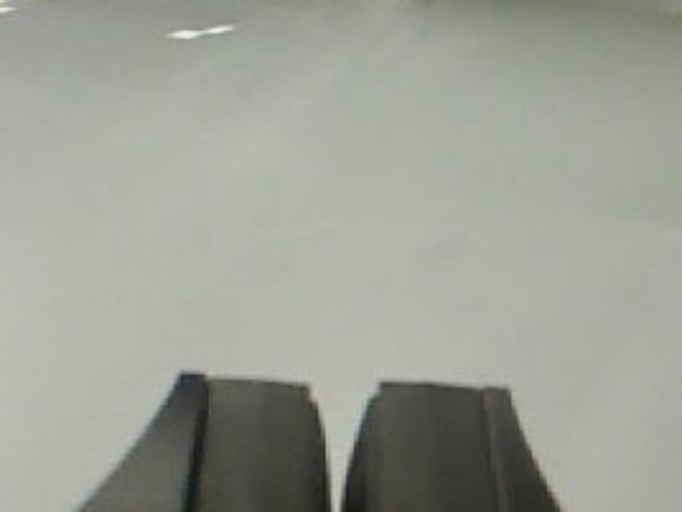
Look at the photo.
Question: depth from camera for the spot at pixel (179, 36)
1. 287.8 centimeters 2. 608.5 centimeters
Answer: 1.

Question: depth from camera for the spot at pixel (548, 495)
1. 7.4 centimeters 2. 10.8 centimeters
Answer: 2.

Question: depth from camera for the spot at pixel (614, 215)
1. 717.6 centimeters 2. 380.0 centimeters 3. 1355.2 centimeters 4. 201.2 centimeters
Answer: 4.

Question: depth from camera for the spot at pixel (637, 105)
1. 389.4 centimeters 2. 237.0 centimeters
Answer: 2.

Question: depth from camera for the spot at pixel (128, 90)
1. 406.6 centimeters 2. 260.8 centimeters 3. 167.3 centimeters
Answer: 2.

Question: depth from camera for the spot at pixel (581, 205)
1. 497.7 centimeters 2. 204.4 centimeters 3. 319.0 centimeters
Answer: 2.

